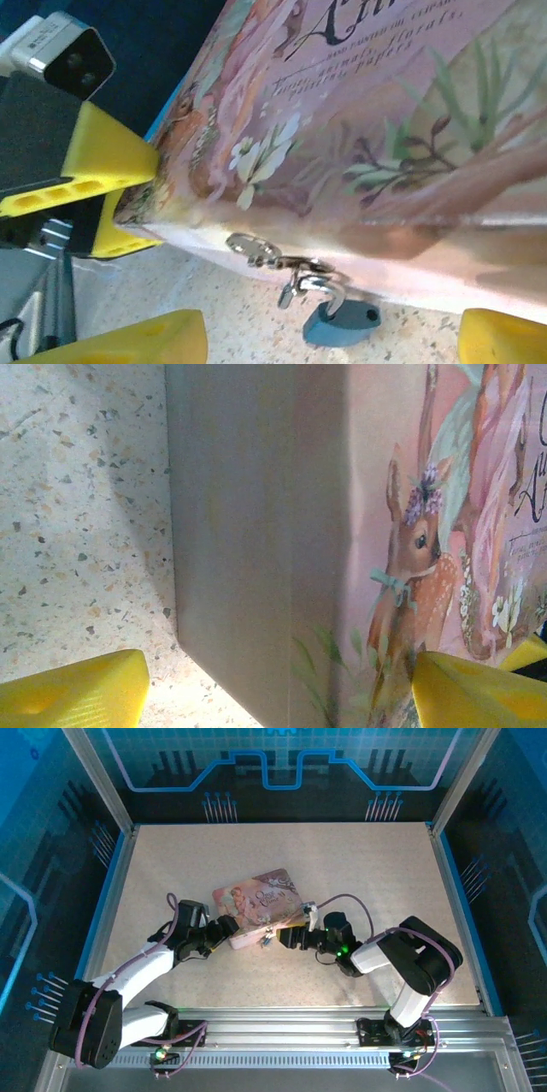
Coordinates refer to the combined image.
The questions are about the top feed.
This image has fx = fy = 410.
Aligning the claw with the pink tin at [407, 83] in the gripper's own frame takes 0.7 in to the right and 2.0 in up.
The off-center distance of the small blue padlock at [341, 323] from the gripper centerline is 0.2 in to the right.
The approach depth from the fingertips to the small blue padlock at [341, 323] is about 1.7 in.
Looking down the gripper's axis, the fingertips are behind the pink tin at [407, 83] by 1.0 in.
